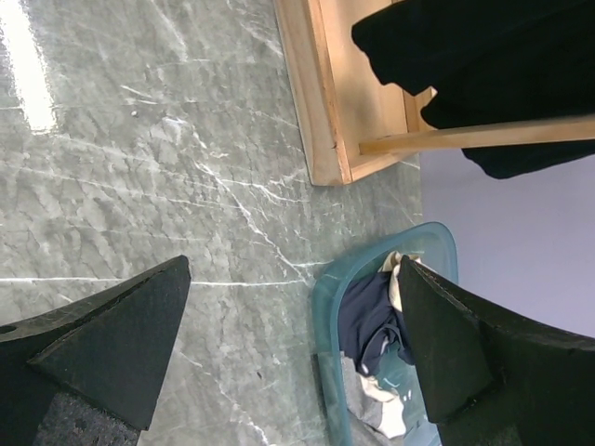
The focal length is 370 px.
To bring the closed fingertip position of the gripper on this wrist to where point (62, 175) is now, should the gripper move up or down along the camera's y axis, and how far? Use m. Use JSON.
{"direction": "up", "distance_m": 0.053}

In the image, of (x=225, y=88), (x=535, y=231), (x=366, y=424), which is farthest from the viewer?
(x=535, y=231)

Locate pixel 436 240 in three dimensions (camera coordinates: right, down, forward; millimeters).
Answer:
(182, 27, 504)

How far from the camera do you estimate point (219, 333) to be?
0.377 meters

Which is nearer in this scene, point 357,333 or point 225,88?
point 225,88

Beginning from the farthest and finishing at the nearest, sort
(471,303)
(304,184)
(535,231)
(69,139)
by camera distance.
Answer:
(535,231)
(304,184)
(69,139)
(471,303)

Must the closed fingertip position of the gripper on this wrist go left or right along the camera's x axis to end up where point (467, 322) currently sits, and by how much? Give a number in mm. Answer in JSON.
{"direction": "right", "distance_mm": 44}

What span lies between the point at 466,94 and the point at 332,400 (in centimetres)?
38.7

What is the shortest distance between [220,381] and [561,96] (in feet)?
1.439

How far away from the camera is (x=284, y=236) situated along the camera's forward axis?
0.426 m

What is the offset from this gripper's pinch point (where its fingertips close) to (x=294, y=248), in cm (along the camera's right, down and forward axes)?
(-0.7, 1.5, 28.9)

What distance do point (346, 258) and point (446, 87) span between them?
0.235 meters

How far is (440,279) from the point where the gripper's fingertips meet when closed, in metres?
0.059

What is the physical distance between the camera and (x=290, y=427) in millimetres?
459

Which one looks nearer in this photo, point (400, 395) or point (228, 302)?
point (228, 302)

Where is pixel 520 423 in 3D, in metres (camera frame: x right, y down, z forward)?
(0.040, 0.038, 0.067)

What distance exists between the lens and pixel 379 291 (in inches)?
20.23

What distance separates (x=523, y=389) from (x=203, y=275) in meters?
0.327

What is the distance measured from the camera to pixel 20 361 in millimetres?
63

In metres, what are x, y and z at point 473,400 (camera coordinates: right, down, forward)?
(0.038, 0.041, 0.082)

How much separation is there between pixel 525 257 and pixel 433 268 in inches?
5.50

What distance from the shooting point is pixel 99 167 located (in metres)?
0.288

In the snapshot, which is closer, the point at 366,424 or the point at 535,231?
the point at 366,424

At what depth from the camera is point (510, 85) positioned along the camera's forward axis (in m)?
0.356

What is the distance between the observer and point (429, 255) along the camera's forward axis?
0.522 metres

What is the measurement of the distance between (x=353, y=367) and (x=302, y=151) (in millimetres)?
274

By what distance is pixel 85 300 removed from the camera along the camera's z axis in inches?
3.80
